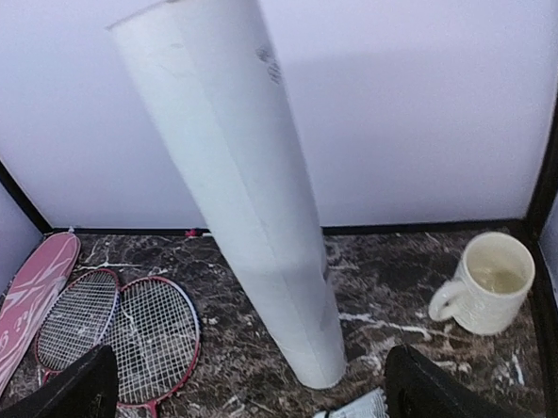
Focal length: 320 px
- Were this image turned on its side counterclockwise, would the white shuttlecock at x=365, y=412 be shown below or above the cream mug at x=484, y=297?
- below
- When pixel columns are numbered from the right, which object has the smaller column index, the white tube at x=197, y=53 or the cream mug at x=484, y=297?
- the cream mug
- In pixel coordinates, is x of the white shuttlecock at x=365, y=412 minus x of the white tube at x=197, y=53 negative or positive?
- positive
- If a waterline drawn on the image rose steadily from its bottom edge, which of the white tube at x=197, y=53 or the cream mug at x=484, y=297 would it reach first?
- the cream mug
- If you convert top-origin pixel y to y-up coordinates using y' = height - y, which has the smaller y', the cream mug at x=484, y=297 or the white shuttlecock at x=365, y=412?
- the white shuttlecock
